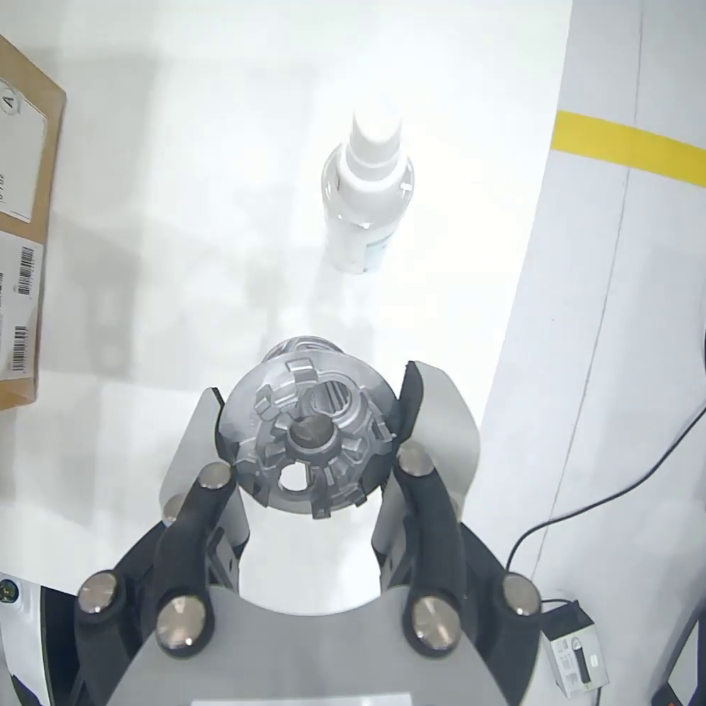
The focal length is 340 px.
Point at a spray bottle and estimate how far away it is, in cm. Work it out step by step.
Position in the image: (367, 206)
Endpoints: (323, 167), (406, 209)
Span in the image = √((406 − 323)² + (209 − 167)²) = 93 px
Actual span ≈ 3.8 cm
Depth = focal length × actual span / span in the image = 340 × 3.8 / 93 = 13.9 cm
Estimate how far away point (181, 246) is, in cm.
23.9
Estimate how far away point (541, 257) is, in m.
0.779
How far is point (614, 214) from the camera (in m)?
0.754
